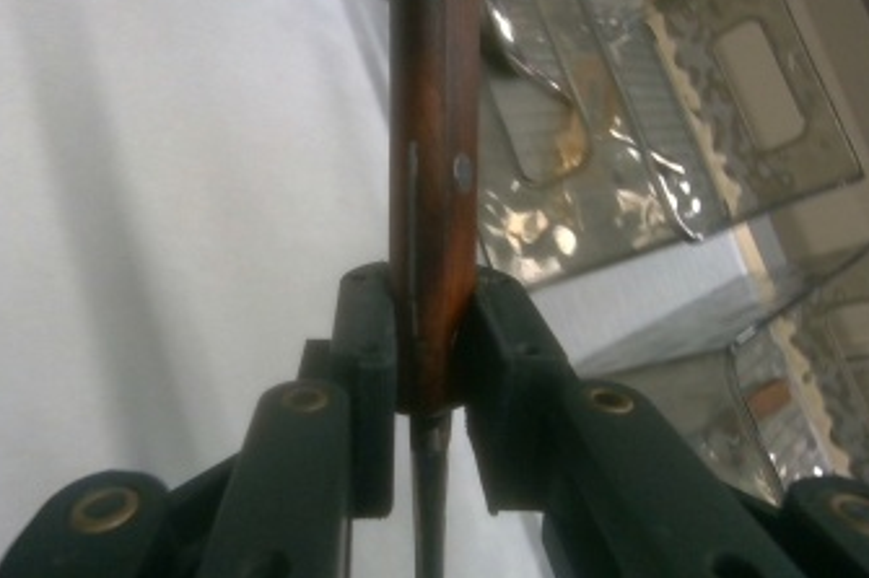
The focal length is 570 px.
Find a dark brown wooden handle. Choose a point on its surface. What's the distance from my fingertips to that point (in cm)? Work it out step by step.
Where the fingertips would meet: at (420, 305), depth ≈ 11.2 cm
Dark brown wooden handle: at (447, 138), depth ≈ 7.9 cm
Forward = object depth − fingertip depth = 7.9 − 11.2 = -3.3 cm
Right of the fingertips ≈ 0.1 cm
Down from the fingertips ≈ -2.5 cm
Straight-line distance = √(forward² + right² + down²) = √((-3.3)² + 0.1² + (-2.5)²) = 4.1 cm
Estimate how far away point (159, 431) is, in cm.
14.0
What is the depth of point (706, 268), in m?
0.35
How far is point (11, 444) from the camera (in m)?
0.12
